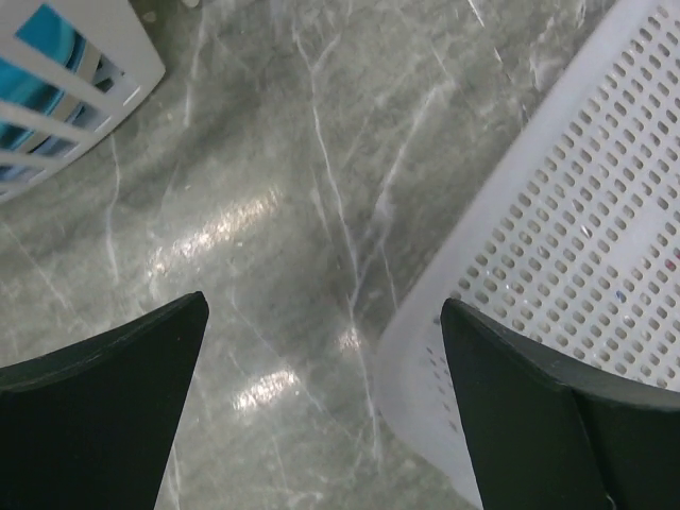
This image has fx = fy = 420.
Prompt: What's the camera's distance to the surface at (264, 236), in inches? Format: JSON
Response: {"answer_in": 10.2}

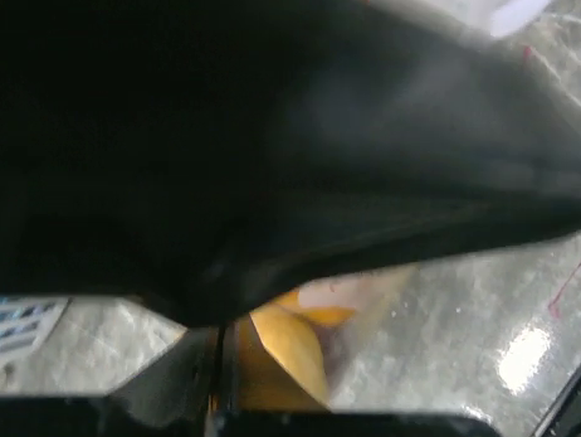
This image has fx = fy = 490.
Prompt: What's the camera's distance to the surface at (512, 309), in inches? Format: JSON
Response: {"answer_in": 13.6}

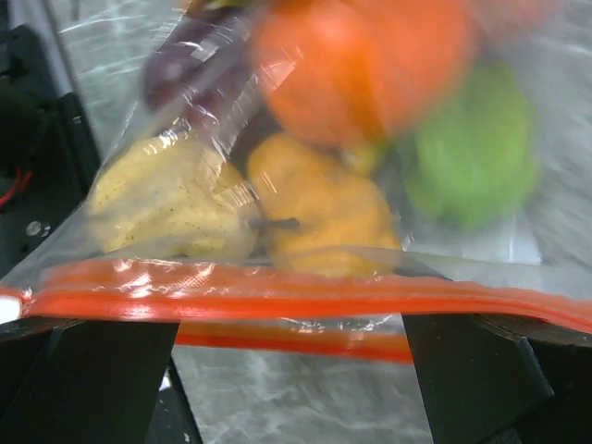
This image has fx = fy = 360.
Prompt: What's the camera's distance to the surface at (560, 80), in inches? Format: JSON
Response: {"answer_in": 7.7}

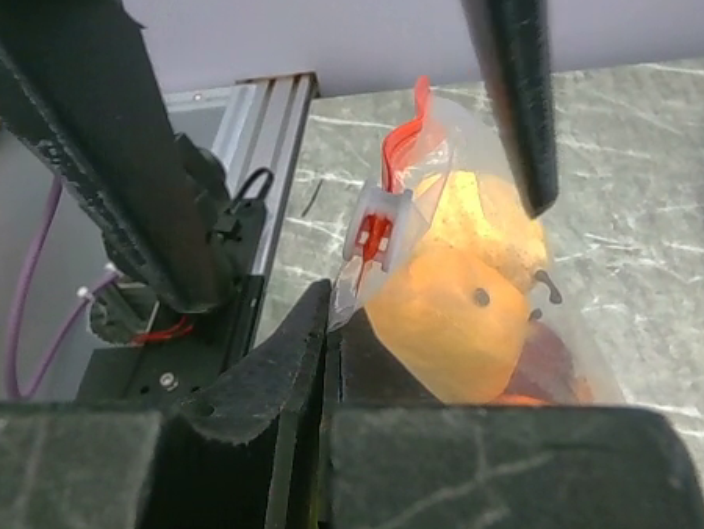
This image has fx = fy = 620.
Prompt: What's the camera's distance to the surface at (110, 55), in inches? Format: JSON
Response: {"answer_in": 4.6}

